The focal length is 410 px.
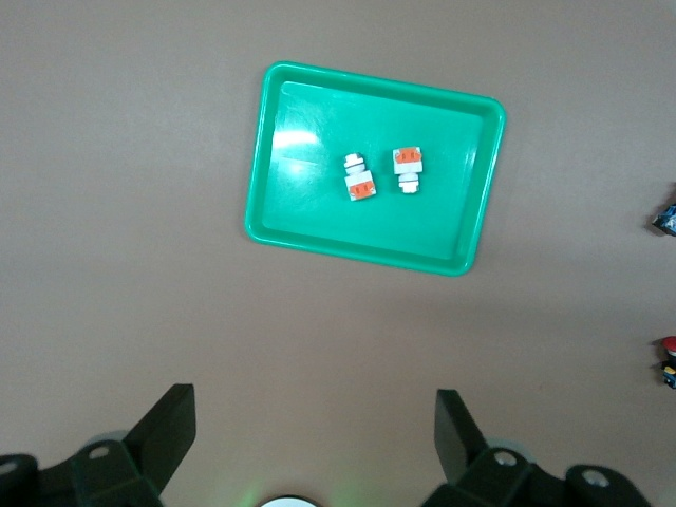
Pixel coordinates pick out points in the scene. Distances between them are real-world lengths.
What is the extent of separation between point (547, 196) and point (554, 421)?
0.369 m

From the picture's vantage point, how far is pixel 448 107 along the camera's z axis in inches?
22.67

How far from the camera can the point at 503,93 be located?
576mm

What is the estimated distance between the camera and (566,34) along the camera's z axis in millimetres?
560

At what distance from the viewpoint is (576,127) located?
1.912 feet

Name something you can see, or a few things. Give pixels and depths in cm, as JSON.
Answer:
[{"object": "green tray", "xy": [318, 211], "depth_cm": 61.3}]

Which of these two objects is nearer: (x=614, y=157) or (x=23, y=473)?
(x=23, y=473)

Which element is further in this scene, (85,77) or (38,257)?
(38,257)

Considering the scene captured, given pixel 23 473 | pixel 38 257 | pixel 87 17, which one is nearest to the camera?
pixel 23 473

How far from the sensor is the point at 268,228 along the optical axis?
0.616 meters

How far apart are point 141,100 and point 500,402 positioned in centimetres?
72.1

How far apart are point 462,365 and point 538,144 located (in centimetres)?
35.5

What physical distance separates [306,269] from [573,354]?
0.443 m

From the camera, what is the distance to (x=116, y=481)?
90mm

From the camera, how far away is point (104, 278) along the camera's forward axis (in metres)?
0.636

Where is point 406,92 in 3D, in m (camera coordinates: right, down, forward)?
(0.089, -0.228, 0.562)

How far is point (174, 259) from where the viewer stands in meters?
0.629

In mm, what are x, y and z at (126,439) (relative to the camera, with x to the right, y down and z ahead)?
(-62, 53, 118)
